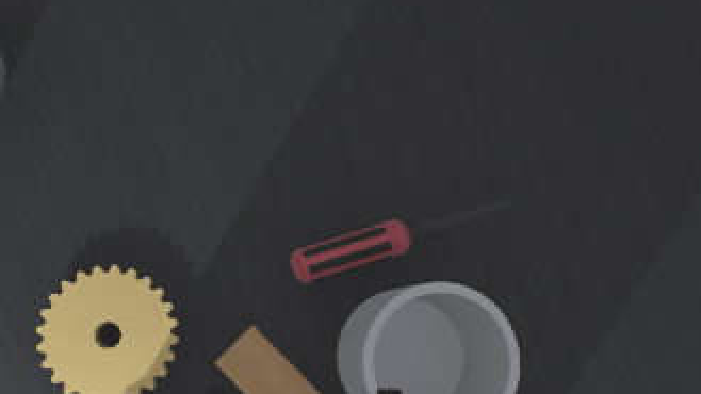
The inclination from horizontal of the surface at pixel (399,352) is 0 deg.
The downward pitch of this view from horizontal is 77 deg.
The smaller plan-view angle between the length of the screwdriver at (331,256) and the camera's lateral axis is 18 deg.
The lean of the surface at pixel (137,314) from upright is 90 deg.
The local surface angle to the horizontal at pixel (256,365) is 0 deg.
